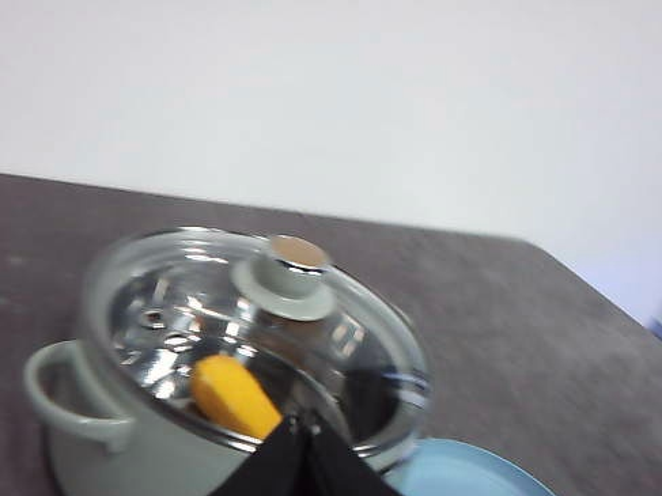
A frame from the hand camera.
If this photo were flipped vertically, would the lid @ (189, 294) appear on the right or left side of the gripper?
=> left
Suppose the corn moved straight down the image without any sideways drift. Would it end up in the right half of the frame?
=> no
